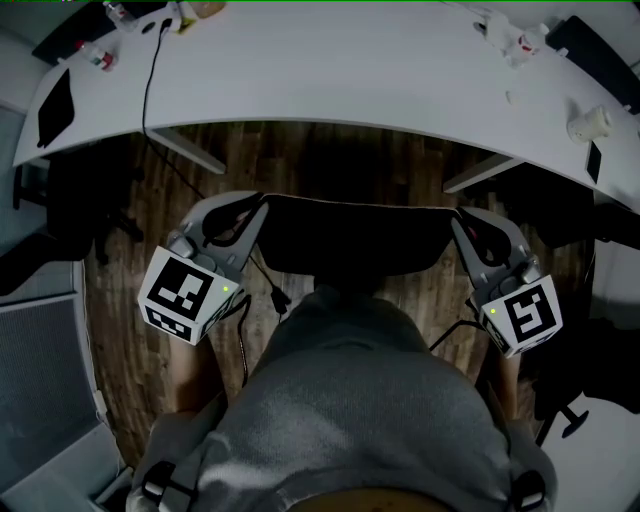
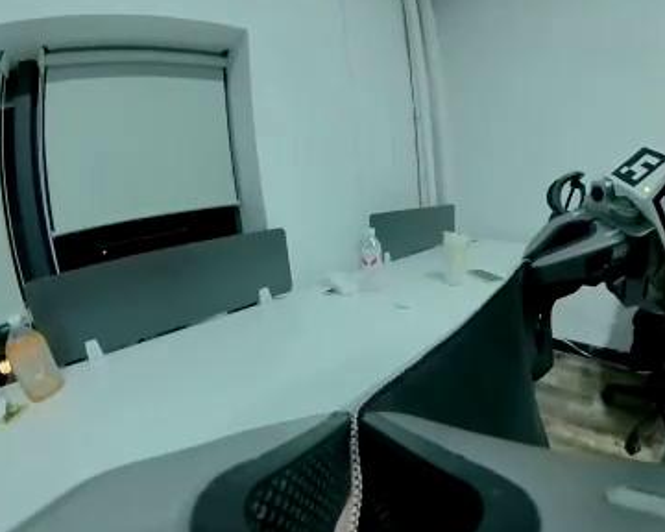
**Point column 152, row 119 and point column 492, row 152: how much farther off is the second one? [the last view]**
~0.66 m

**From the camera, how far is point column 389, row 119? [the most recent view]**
~1.40 m

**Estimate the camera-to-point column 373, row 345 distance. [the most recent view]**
~0.61 m

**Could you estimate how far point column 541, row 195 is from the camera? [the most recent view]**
~1.37 m

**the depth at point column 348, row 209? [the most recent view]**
~1.25 m

